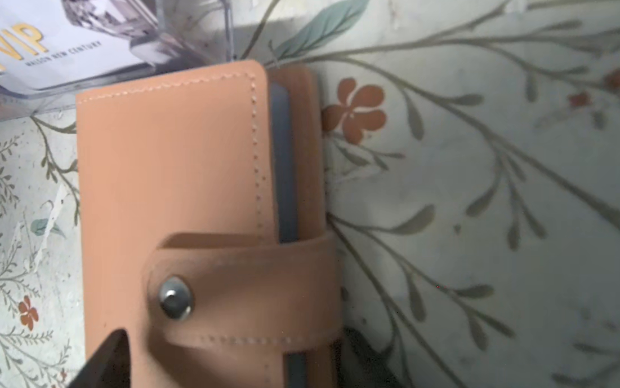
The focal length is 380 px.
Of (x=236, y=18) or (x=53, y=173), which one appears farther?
(x=53, y=173)

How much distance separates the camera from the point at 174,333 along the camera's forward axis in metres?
0.09

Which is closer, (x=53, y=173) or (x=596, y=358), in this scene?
(x=596, y=358)

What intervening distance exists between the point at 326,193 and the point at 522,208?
0.04 metres

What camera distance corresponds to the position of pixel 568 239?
0.09 metres

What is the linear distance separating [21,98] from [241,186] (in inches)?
4.30

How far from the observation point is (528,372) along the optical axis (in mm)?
93

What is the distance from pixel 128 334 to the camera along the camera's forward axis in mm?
97

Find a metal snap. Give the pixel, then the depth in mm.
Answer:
(175, 298), 84 mm

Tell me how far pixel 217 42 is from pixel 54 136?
0.09 metres

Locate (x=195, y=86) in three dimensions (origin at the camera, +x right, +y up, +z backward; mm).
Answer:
(-28, 24, -86)

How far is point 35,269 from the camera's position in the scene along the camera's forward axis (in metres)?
0.15

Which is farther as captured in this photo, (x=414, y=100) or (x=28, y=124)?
(x=28, y=124)

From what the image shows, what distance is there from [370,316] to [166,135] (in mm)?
66

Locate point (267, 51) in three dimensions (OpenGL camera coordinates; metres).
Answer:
(-0.012, 0.038, -0.104)

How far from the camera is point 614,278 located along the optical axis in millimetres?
86

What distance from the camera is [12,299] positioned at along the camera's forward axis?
0.525 ft

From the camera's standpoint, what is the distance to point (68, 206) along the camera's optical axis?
0.14 m
